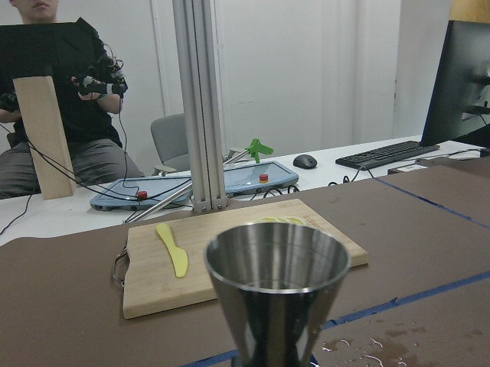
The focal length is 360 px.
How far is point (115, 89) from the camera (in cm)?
122.6
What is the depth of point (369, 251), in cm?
53.4
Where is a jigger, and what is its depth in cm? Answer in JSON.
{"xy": [278, 273], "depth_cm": 18.4}
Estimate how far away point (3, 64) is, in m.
1.06
